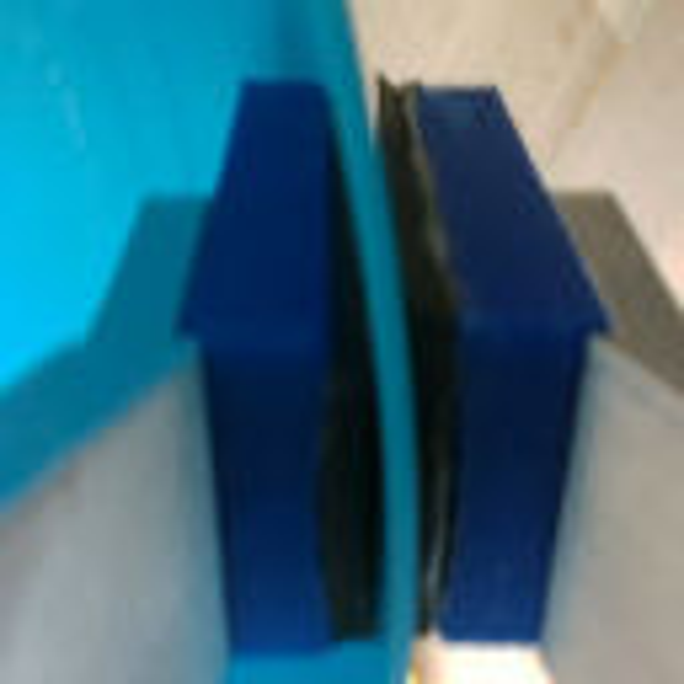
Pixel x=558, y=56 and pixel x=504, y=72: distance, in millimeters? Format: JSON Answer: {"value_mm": 27}
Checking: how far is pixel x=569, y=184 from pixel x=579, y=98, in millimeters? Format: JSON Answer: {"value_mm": 32}
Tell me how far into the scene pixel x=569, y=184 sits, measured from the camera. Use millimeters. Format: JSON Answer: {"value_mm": 347}
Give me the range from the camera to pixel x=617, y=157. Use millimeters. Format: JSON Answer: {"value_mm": 339}
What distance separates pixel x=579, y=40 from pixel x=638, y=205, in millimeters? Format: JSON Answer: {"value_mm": 70}
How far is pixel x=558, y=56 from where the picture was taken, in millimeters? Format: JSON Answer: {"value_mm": 343}
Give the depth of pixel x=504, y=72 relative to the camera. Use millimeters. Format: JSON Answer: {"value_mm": 349}
